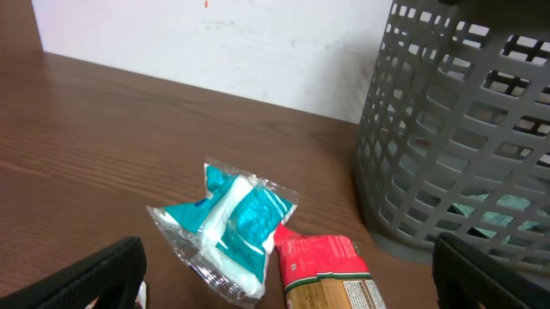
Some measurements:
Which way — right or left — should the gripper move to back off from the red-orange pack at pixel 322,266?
Left
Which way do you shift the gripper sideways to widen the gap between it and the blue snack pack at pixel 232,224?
Right
